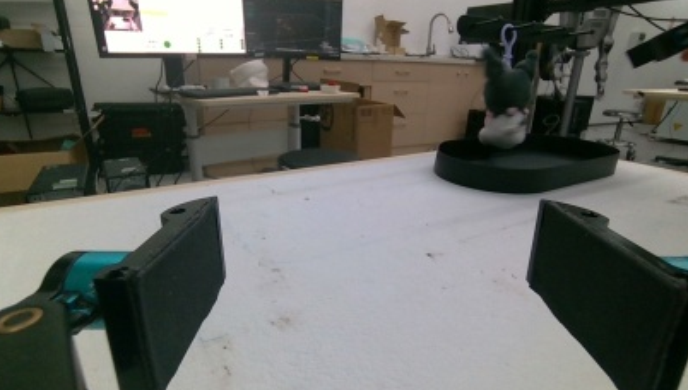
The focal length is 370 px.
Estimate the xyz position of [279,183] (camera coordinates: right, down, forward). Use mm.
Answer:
(-83, -14, 481)

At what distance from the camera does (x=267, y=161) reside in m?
1.943

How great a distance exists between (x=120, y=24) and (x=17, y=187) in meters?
1.009

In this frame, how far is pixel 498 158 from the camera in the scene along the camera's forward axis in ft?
1.971

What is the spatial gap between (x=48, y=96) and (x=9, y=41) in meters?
0.318

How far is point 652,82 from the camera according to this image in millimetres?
2907

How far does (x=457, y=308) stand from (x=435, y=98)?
2.660 m

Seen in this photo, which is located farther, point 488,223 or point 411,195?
point 411,195

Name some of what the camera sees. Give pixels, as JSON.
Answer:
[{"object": "tray", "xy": [524, 168]}]

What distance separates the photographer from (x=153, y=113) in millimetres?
1862

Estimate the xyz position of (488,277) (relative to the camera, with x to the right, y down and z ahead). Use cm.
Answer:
(10.5, 6.1, 27.1)

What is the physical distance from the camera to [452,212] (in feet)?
1.345

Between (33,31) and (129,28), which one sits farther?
(33,31)

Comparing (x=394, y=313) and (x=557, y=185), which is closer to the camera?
(x=394, y=313)

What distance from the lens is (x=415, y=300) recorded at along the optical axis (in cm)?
24.1

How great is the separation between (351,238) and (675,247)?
0.935 ft

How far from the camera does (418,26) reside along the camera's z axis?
2765 mm

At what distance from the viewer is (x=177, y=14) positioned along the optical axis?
1375 millimetres
